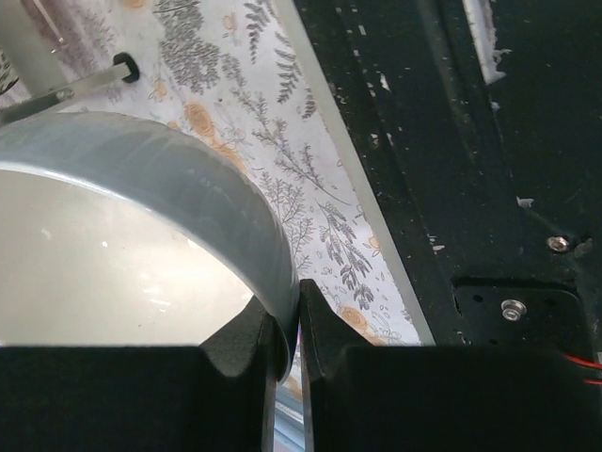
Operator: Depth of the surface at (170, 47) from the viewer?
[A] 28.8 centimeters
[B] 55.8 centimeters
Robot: A
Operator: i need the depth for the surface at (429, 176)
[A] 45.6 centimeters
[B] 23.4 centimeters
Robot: B
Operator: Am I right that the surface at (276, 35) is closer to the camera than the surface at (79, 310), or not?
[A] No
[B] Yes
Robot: A
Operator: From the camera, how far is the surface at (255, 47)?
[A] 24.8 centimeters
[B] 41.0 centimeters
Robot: A
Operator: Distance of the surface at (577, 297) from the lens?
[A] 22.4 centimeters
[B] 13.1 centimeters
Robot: A
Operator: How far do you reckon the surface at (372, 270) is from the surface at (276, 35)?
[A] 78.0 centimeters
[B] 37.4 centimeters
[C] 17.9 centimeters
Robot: C
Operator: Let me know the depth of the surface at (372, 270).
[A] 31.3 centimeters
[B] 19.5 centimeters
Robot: A
